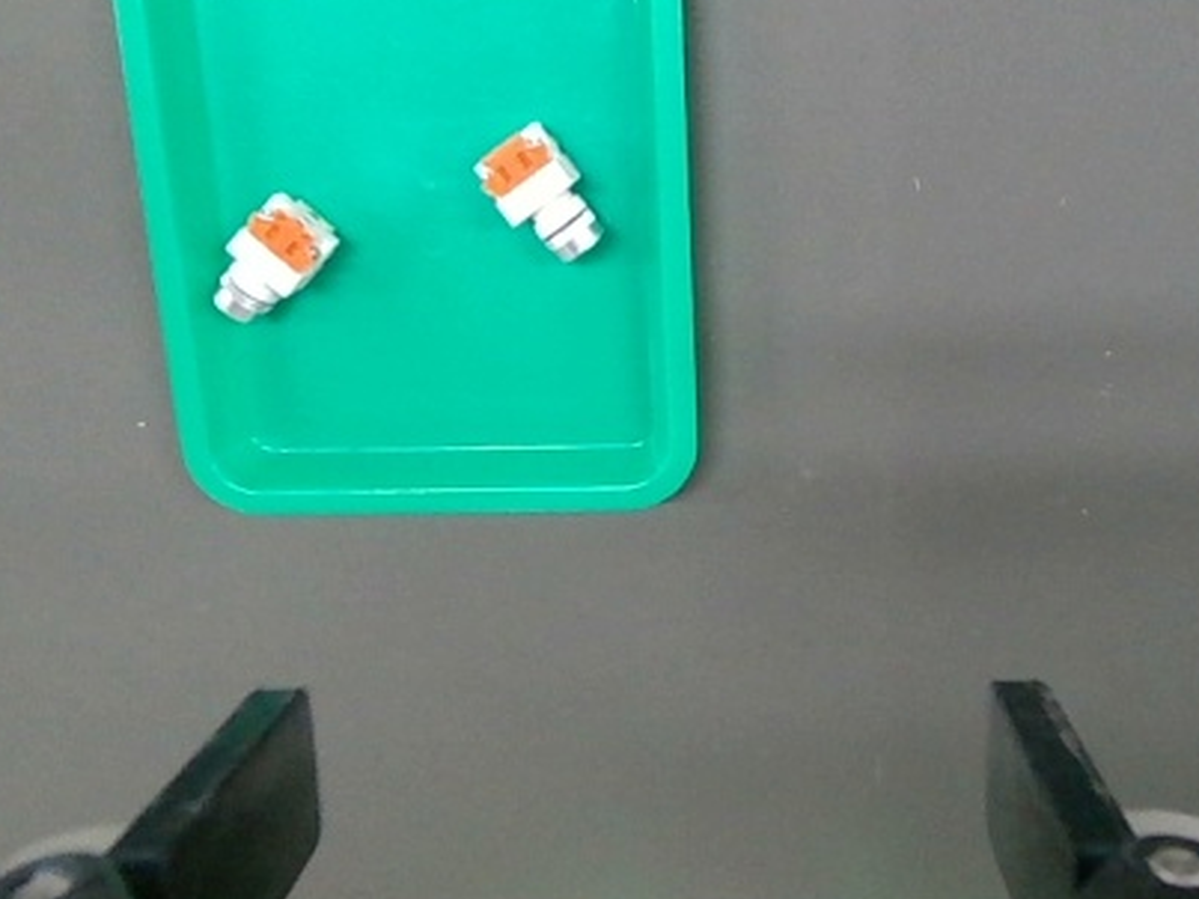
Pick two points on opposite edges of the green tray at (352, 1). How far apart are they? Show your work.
Physical size ~ 26.3 cm
Edges: (142, 176), (686, 155)
Size in pixels = sqrt((686 - 142)**2 + (176 - 155)**2) = 544 px
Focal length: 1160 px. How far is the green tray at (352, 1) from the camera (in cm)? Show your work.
Distance = focal length * physical size / size in pixels = 1160 * 26.3 / 544 = 56.1 cm
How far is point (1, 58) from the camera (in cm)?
56.8
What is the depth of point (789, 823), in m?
0.661
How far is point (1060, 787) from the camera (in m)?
0.121
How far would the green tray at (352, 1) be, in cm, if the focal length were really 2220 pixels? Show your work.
Distance = focal length * physical size / size in pixels = 2220 * 26.3 / 544 = 107.3 cm
